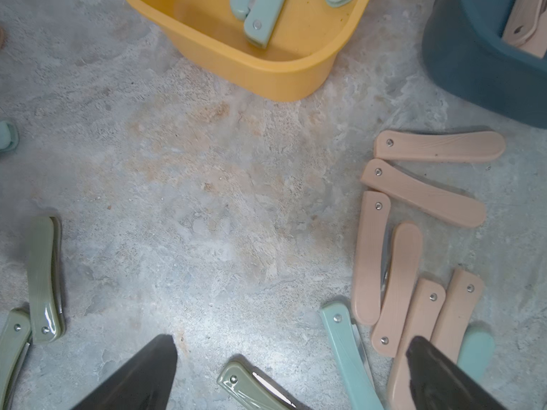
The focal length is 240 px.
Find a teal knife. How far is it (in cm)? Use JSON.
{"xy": [342, 332], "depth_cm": 19.2}
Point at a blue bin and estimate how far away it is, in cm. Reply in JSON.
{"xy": [461, 54], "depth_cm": 15.8}
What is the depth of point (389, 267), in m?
0.195
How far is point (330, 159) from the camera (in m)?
0.207
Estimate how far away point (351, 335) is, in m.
0.192
